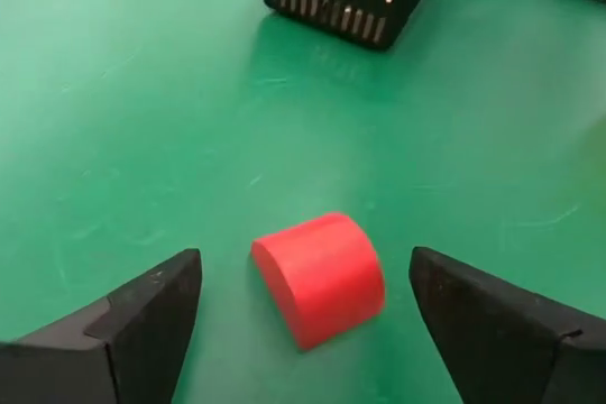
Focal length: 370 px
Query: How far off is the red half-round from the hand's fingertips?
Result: That's about 0.8 cm.
